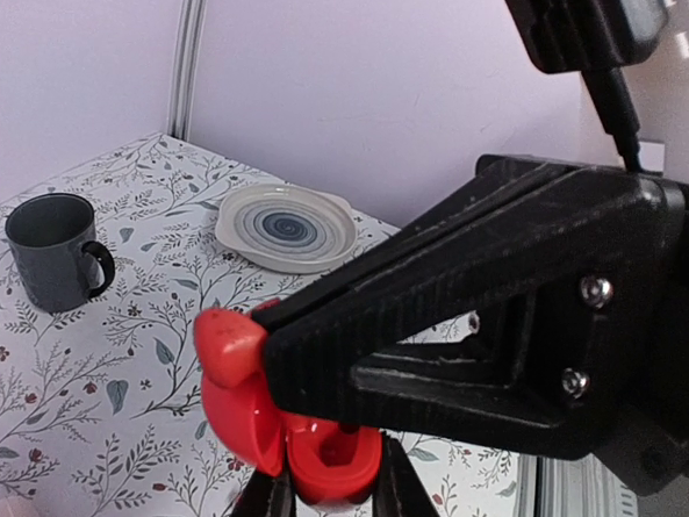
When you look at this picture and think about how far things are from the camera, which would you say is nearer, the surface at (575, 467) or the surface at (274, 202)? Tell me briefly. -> Going with the surface at (575, 467).
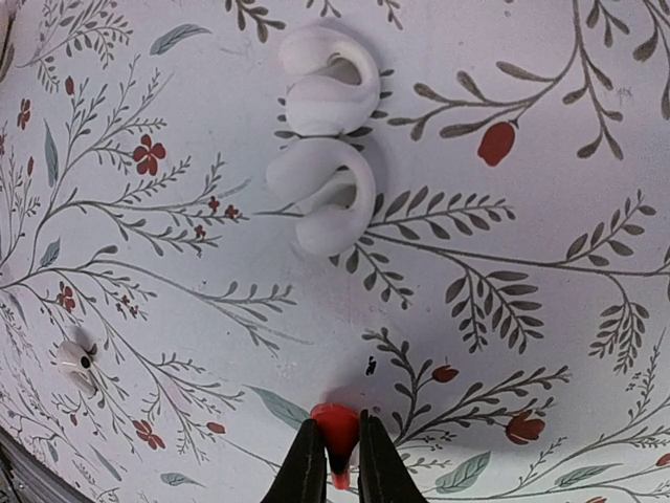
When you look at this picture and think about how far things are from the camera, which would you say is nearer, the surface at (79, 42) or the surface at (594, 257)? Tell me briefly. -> Going with the surface at (594, 257).
